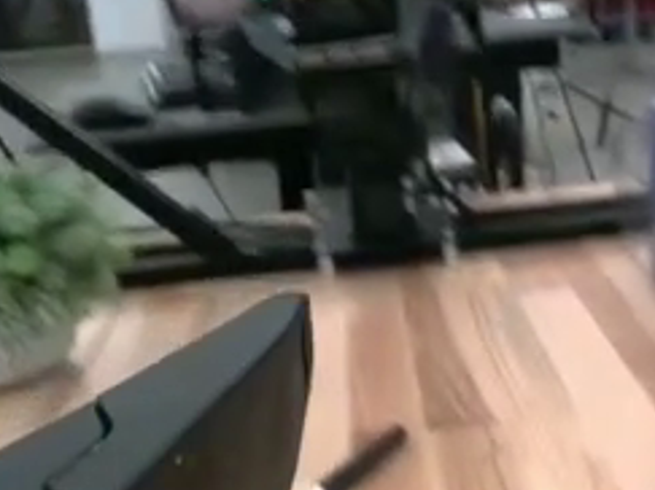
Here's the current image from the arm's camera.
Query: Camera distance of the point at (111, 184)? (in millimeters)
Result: 751 millimeters
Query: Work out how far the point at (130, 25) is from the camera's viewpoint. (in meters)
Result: 4.729 meters
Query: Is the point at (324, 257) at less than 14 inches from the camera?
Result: no
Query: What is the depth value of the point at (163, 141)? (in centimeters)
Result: 112.3 centimeters
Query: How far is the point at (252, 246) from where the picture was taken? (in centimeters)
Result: 77.3 centimeters
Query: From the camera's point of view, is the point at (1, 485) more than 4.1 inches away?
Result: no
